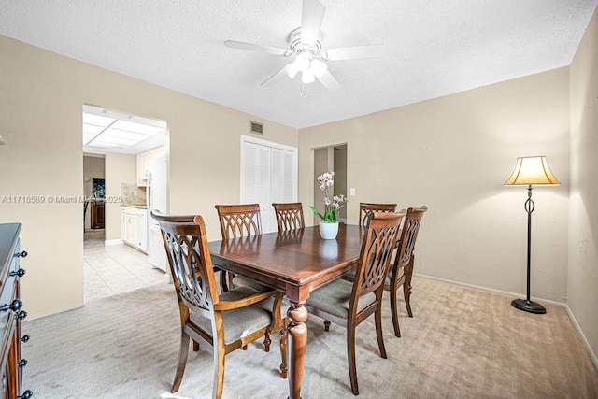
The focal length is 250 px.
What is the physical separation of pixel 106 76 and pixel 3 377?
2.79m

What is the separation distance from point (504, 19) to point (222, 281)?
2876 mm

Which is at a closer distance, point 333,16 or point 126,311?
point 333,16

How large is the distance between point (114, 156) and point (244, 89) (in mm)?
4465

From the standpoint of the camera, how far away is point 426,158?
332 centimetres

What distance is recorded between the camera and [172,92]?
3.04 metres

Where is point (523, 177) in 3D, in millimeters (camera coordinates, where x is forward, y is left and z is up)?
(2318, -2083, 208)

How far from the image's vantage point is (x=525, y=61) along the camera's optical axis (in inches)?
92.9

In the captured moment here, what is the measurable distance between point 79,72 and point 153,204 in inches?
69.3

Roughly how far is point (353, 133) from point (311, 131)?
0.89 meters

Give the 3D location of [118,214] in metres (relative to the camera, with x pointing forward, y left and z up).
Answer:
(5.64, 4.08, -0.34)

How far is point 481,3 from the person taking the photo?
1.67 m

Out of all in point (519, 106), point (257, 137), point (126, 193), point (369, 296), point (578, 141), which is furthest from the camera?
point (126, 193)

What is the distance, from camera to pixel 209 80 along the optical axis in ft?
9.21

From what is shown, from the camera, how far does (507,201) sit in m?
2.74

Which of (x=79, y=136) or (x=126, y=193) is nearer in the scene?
(x=79, y=136)

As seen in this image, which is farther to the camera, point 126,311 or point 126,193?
point 126,193

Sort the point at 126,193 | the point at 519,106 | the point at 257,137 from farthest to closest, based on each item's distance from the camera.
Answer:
the point at 126,193 > the point at 257,137 > the point at 519,106

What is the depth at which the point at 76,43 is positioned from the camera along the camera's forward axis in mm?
2127

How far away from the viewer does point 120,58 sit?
2.35 meters

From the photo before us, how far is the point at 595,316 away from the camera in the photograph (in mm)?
1688

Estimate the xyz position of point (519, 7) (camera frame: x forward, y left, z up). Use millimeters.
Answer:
(1716, -1516, 1314)

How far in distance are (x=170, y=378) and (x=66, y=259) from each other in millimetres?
1752
